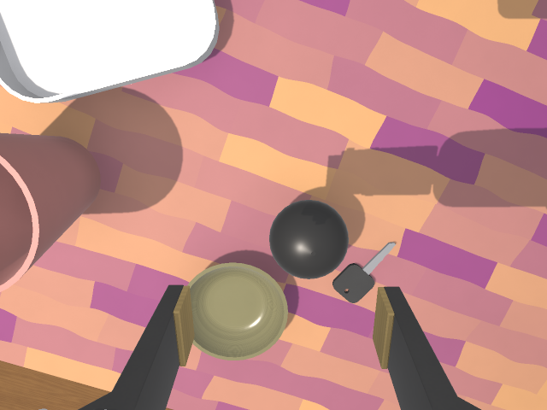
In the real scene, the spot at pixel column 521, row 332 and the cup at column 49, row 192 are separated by 37.6 centimeters, point to point.
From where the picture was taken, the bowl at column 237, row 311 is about 33.2 centimeters away.
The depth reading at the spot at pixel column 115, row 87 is 28.7 centimeters.
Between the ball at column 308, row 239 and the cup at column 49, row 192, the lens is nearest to the cup.
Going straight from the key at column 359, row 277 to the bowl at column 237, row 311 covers 10.3 centimeters.
